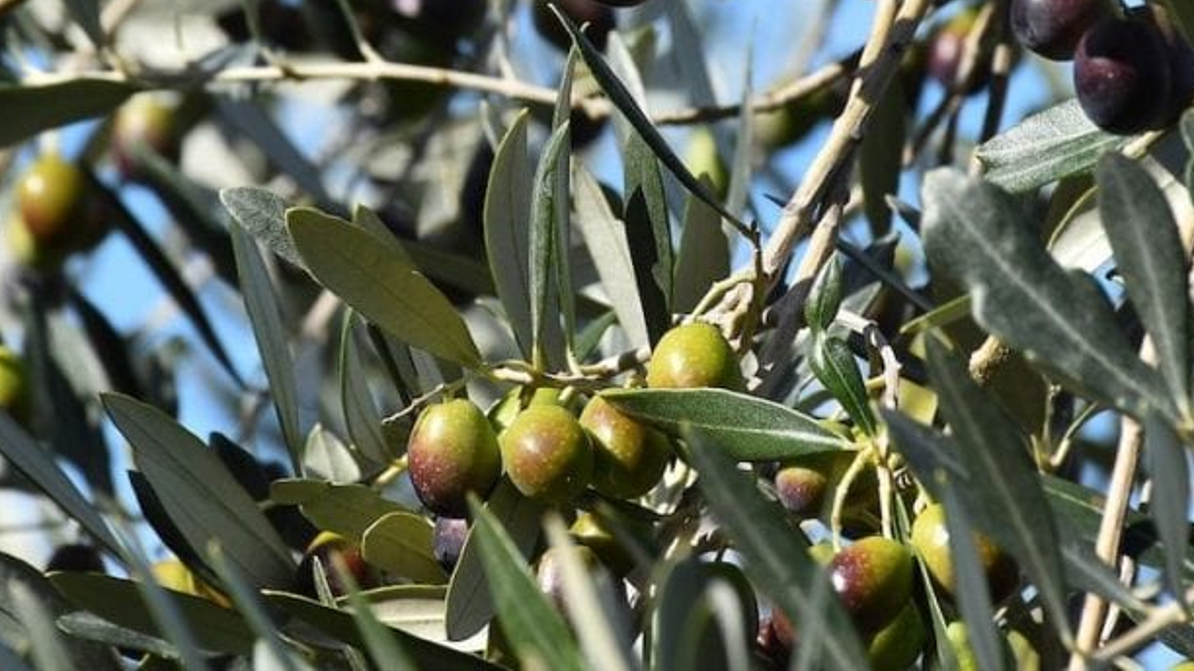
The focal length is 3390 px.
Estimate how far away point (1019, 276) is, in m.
0.454
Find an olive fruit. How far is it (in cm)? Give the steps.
Pixel: (1126, 73)
Opposite edges: (1122, 14), (1128, 133)
Size in the image = sqrt((1128 - 1122)**2 + (133 - 14)**2) = 119 px
Actual size ~ 1.6 cm
Distance from the camera = focal length * actual size / size in the image = 3390 * 1.6 / 119 = 45.6 cm
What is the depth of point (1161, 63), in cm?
47.3
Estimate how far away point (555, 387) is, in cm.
55.6
